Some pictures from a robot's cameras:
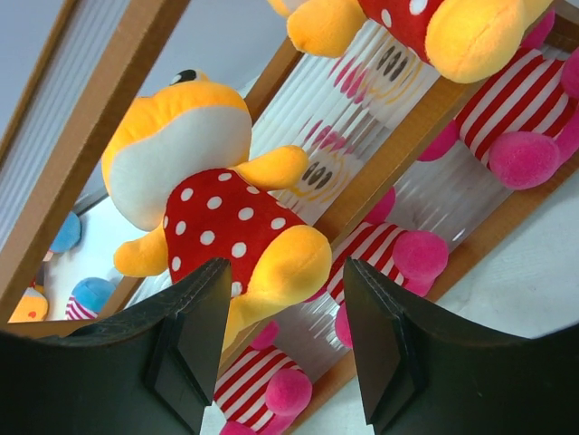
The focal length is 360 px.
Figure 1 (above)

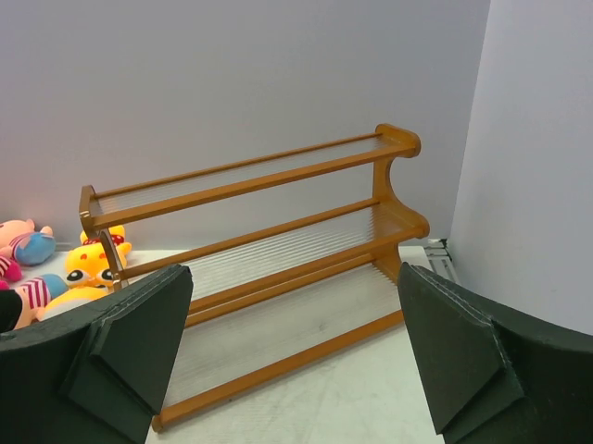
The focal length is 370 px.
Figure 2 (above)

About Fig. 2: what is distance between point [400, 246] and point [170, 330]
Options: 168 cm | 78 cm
78 cm
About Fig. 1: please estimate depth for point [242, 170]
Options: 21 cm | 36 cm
21 cm
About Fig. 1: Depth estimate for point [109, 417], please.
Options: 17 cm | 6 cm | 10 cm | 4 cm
6 cm
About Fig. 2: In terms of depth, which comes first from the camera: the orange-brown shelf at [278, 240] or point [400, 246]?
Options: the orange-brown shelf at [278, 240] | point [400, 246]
the orange-brown shelf at [278, 240]
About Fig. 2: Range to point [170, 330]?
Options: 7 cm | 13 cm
13 cm
